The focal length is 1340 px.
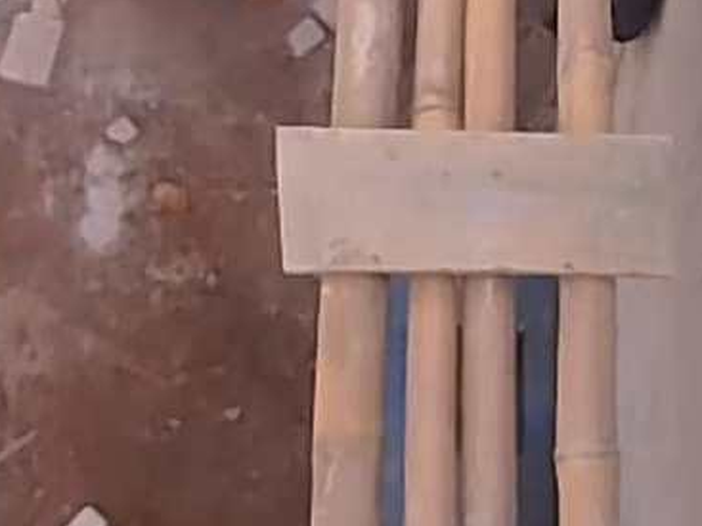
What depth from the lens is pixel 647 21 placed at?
2461 mm

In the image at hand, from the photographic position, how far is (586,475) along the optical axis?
1.445 meters

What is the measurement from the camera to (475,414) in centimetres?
146.0

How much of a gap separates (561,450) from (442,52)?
479 millimetres

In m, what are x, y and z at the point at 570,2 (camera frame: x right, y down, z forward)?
(0.261, -0.308, 1.568)

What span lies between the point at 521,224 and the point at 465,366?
0.168 metres

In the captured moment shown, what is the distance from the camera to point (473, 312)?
1476 millimetres

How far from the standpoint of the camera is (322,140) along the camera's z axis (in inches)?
58.45

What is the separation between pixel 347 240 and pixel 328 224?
0.029m

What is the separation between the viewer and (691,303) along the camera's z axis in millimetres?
1759

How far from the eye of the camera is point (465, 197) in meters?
1.479

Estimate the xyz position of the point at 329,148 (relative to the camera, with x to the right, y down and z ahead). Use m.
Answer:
(-0.022, -0.127, 1.484)

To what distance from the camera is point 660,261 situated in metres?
1.464

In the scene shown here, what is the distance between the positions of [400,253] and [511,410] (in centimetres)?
21.0

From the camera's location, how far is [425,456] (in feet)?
4.762

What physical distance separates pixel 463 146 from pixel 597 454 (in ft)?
1.213

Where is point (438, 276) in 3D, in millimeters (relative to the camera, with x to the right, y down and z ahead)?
(97, 15, 1472)

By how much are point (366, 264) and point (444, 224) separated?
0.100 m
